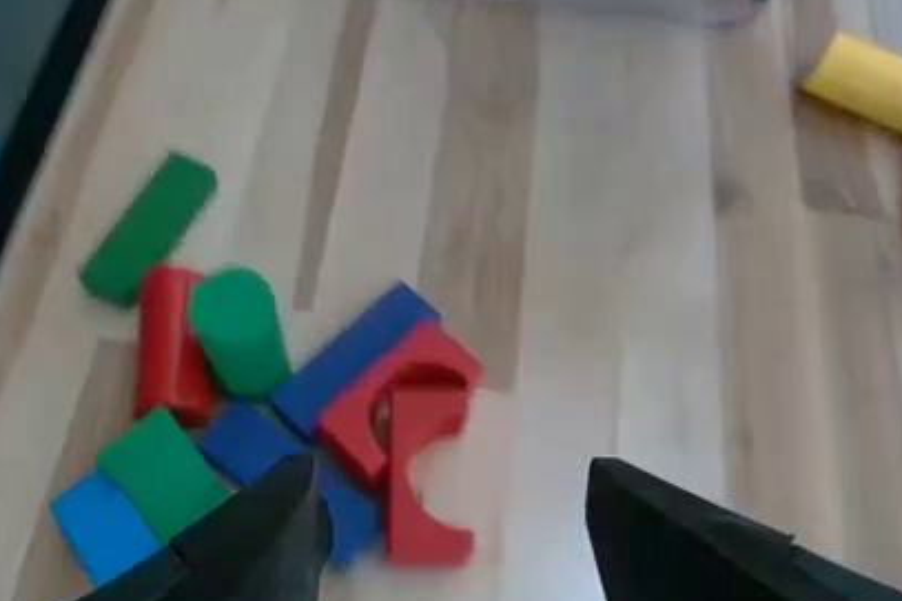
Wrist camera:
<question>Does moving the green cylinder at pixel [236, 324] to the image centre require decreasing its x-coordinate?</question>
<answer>no</answer>
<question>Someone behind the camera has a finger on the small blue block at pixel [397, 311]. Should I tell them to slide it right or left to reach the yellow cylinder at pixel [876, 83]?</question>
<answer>right</answer>
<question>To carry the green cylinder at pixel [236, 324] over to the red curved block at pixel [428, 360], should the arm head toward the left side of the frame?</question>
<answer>no</answer>
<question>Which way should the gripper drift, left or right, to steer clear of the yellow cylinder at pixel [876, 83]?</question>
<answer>left</answer>
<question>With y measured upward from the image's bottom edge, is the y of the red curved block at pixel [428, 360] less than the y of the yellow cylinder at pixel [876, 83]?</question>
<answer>yes</answer>
